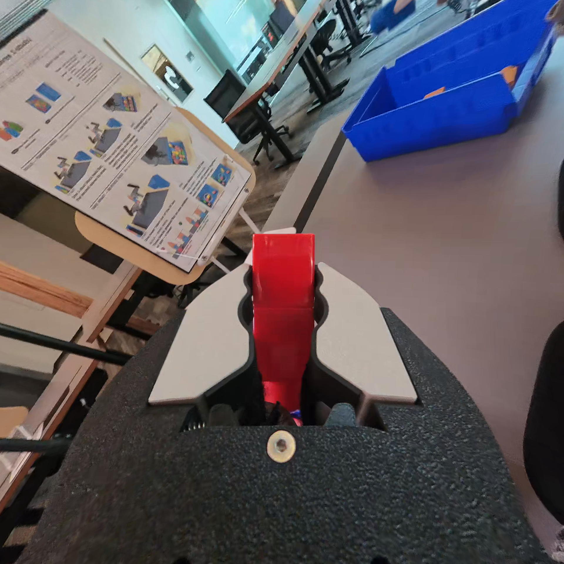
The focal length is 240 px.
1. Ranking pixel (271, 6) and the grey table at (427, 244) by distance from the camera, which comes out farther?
pixel (271, 6)
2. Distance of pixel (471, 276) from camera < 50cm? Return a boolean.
true
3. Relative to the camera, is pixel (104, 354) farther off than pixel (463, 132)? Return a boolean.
true
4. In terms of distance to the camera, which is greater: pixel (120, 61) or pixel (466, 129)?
pixel (120, 61)
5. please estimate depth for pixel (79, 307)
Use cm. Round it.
212
